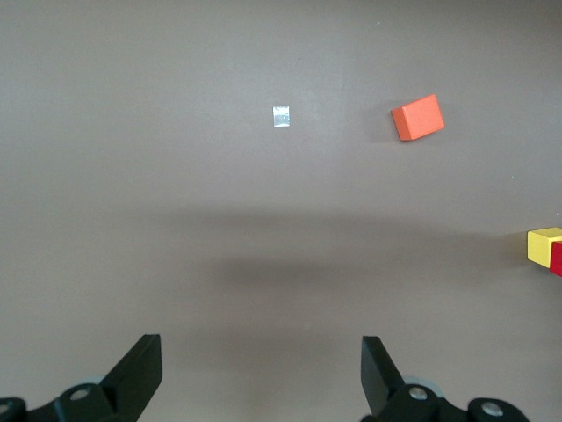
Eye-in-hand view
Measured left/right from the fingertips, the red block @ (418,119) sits 7.8 inches right.
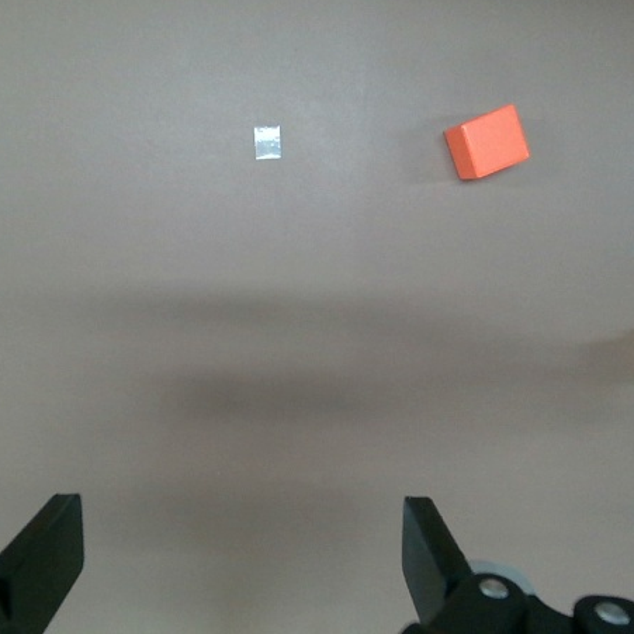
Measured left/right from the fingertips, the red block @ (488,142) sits 7.6 inches right.
